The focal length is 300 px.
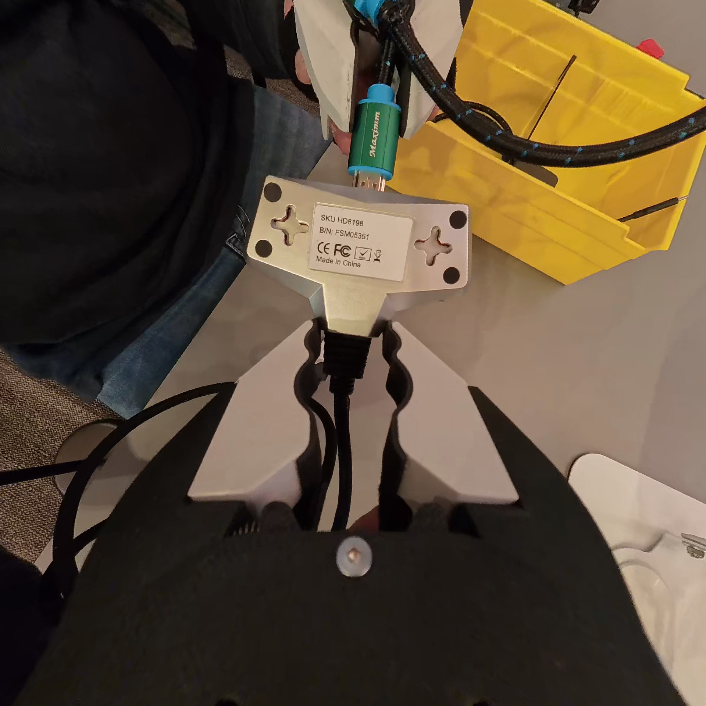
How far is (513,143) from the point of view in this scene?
109 mm

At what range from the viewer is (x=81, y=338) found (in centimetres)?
29.9

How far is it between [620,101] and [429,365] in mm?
461

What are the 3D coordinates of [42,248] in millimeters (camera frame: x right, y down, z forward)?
(-227, -76, 217)

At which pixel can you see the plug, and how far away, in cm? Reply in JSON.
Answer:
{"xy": [374, 134], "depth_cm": 12.6}

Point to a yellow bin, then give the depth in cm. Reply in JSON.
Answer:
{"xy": [581, 213], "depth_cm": 26.1}

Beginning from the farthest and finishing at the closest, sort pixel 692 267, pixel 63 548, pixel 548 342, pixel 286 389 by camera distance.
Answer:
pixel 692 267 → pixel 548 342 → pixel 63 548 → pixel 286 389

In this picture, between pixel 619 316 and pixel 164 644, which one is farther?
pixel 619 316

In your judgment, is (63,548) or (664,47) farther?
(664,47)

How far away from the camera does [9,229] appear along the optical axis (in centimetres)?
20.1

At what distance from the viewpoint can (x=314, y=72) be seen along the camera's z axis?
122 mm

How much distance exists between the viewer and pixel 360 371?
0.14m

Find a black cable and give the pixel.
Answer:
(342,439)

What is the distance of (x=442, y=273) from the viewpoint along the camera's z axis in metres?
0.13

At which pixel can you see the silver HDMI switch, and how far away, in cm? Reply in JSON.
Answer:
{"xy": [435, 275], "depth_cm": 13.1}

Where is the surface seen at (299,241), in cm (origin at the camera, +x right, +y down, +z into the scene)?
(-2.4, -4.9, 13.1)

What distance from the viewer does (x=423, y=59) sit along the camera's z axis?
11.2 centimetres

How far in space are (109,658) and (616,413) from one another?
1.409 ft

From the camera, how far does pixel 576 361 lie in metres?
0.33

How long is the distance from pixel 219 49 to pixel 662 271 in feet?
2.04

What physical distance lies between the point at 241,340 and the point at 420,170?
0.26 m
